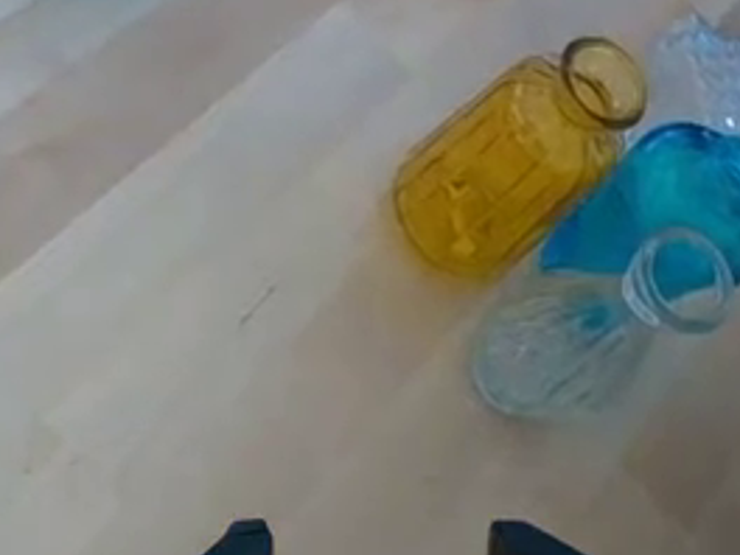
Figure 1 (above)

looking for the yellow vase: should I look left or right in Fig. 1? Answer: right
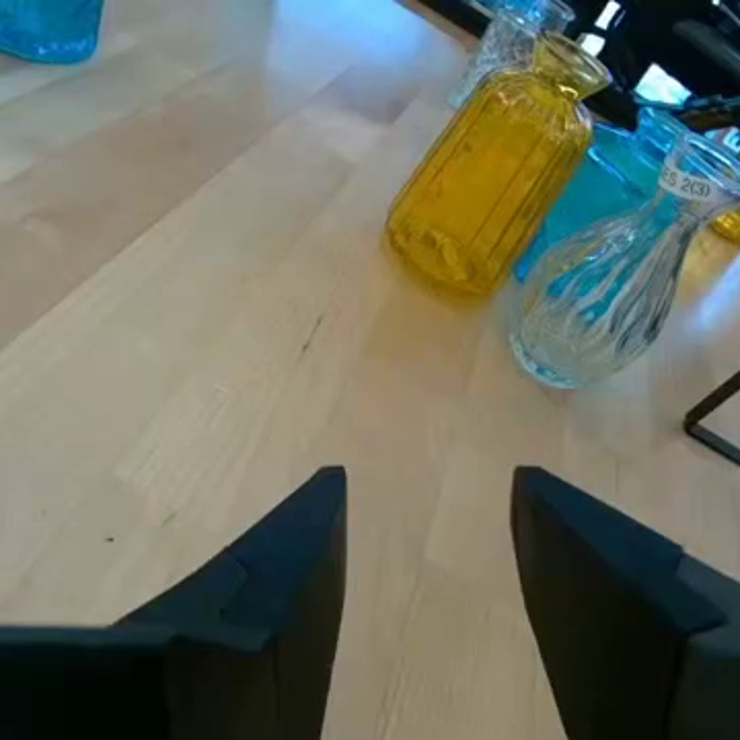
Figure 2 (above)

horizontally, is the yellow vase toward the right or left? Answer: right
